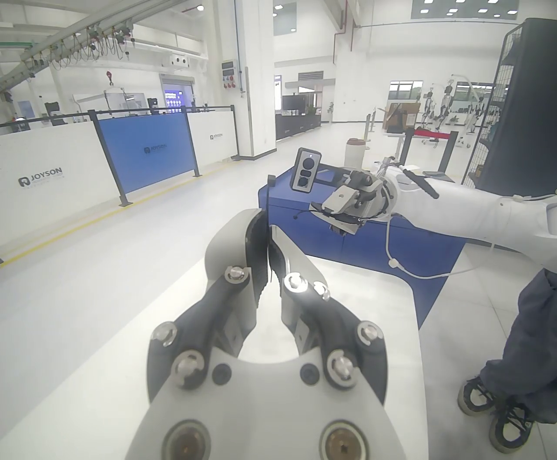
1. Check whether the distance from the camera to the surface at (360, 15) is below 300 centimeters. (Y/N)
N.
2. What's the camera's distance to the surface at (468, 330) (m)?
1.100 meters.
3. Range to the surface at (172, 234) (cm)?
210.0 centimeters.
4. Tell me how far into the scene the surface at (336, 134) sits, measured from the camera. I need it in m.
5.560 meters.
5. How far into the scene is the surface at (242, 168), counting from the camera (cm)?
413.2 centimeters.
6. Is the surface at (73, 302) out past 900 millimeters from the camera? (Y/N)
Y.
